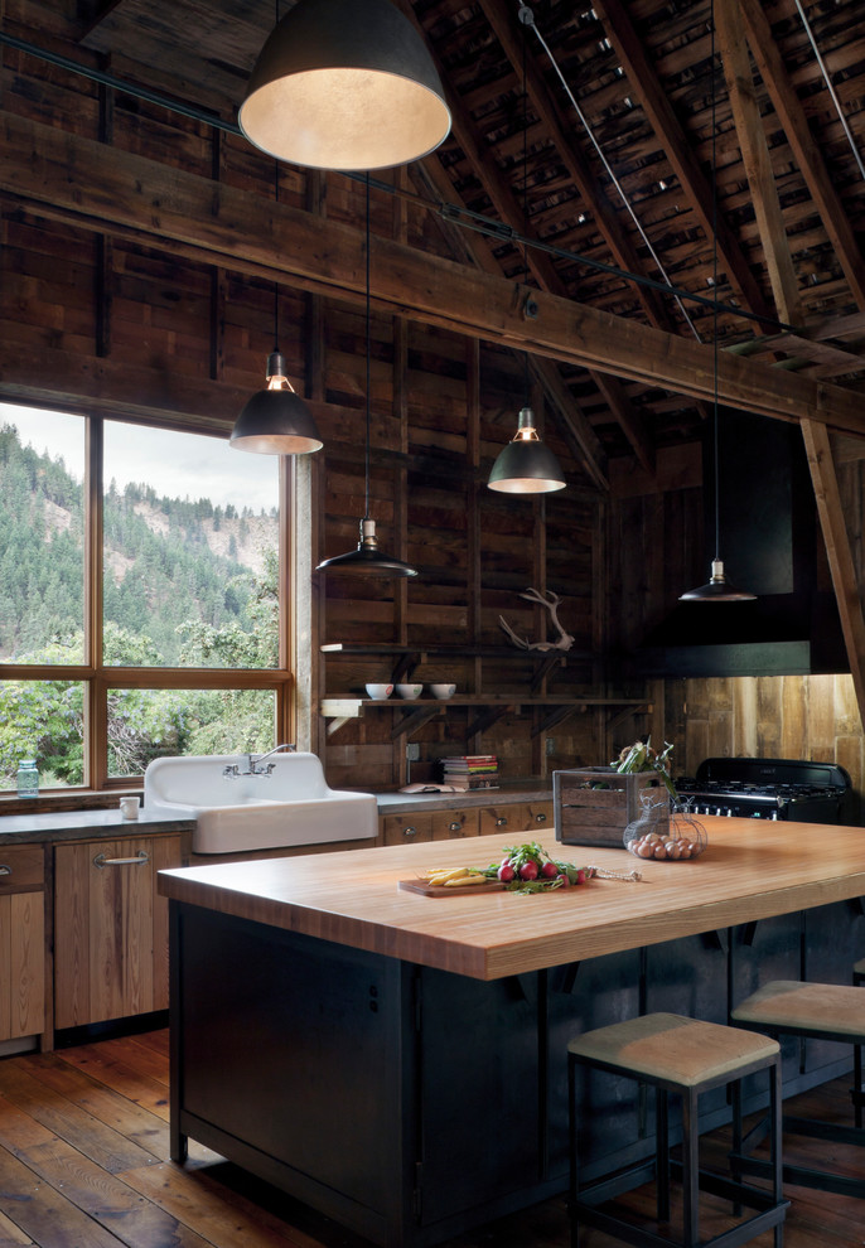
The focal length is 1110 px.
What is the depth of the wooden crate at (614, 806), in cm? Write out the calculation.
Opposite edges: (552, 782), (662, 782)
Physical size ≈ 35.8 cm
Size in the image = 662 - 552 = 110 px
Distance from the camera = focal length · physical size / size in the image = 1110 · 35.8 / 110 = 361.3 cm
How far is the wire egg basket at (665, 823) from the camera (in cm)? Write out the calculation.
Opposite edges: (623, 836), (707, 836)
Physical size ≈ 26.9 cm
Size in the image = 707 - 623 = 84 px
Distance from the camera = focal length · physical size / size in the image = 1110 · 26.9 / 84 = 355.5 cm
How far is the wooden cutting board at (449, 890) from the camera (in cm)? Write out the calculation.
Opposite edges: (398, 887), (504, 889)
Physical size ≈ 27.5 cm
Size in the image = √((504 - 398)² + (889 - 887)²) = 106 px
Distance from the camera = focal length · physical size / size in the image = 1110 · 27.5 / 106 = 288.0 cm
